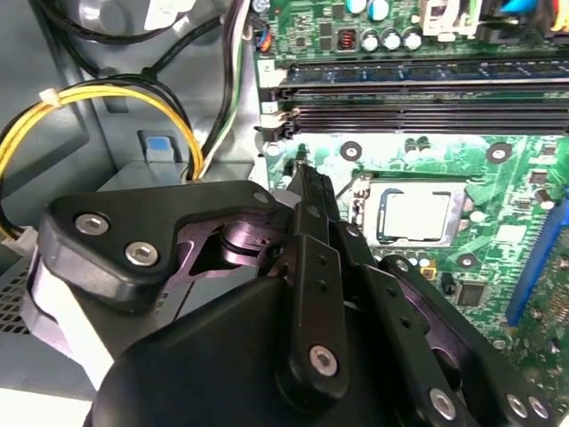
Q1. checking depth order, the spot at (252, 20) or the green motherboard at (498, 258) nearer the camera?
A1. The spot at (252, 20).

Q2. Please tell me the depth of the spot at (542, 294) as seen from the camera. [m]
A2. About 0.200 meters.

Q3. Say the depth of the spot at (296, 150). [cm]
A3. About 19.8 centimeters.

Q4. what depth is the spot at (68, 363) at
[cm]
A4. About 10.9 centimeters.

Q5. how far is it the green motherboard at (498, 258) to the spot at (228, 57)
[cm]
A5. About 19.7 centimeters.

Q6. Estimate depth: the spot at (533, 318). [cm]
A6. About 20.9 centimeters.

